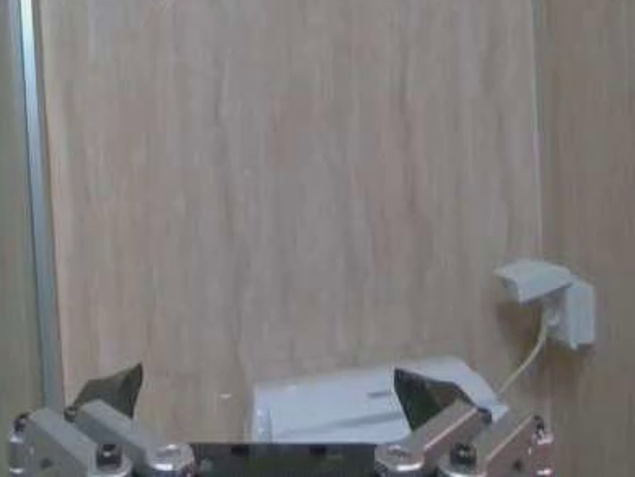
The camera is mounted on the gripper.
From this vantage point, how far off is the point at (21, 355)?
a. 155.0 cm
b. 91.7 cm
b.
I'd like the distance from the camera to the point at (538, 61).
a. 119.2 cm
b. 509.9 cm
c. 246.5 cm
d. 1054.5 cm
a.
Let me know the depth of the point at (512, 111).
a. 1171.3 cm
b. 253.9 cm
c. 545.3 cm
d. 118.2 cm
d.
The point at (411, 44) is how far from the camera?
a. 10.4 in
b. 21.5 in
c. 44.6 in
c.
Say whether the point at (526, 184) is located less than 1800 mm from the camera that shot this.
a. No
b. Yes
b.
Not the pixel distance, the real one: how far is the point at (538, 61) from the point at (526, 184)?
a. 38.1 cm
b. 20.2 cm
b.
